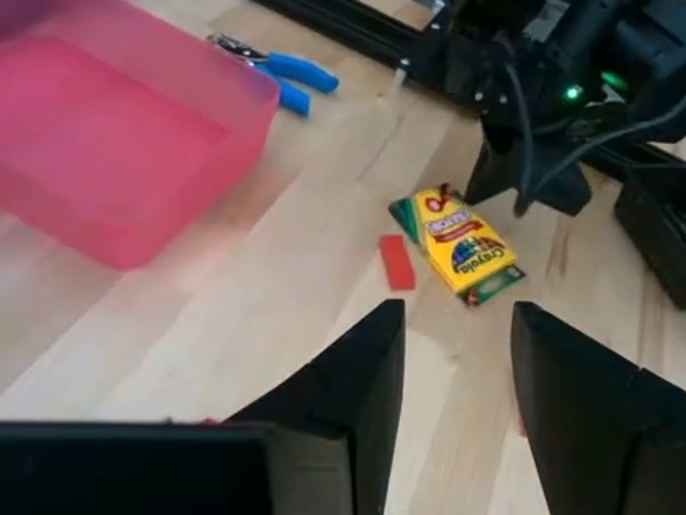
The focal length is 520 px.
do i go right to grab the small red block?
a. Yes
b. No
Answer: b.
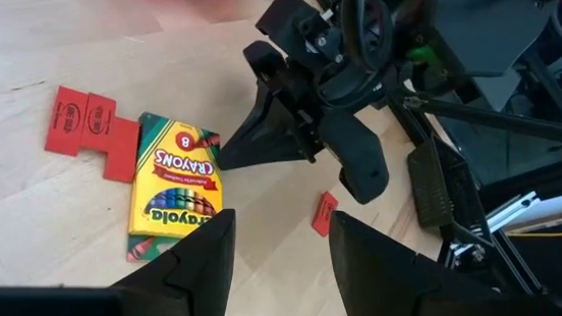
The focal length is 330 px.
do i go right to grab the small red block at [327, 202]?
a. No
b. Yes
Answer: b.
